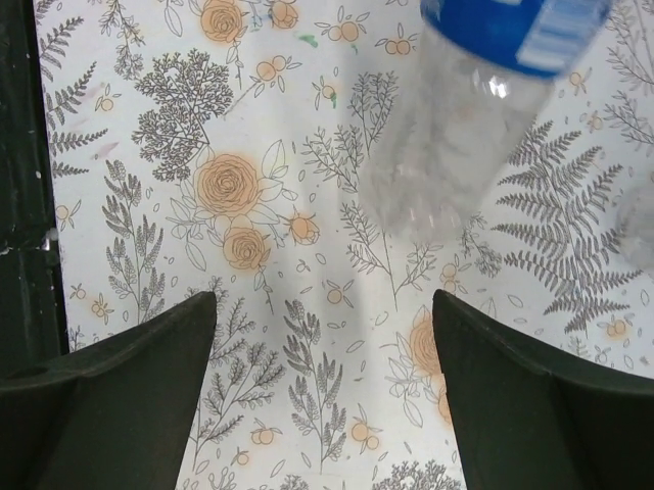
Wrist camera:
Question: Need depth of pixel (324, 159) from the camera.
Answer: 25.9 cm

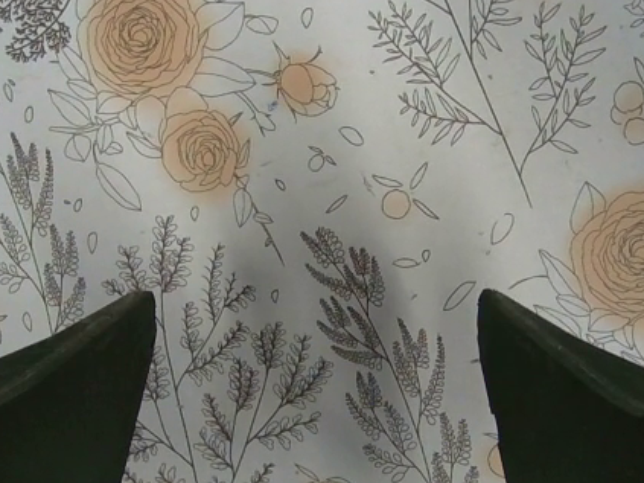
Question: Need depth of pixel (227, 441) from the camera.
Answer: 20.2 cm

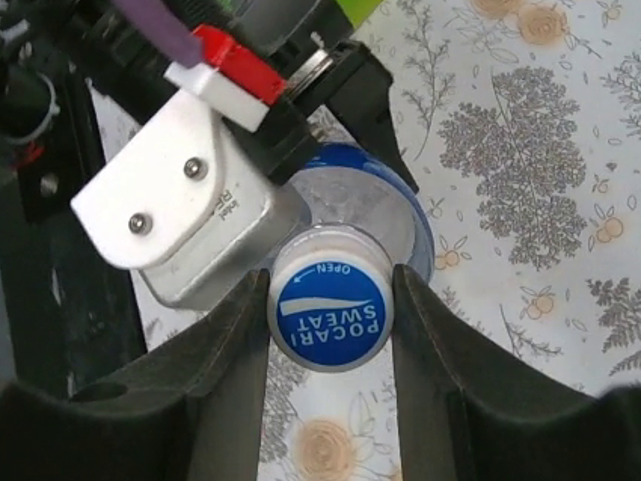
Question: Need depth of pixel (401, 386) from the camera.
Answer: 12.7 cm

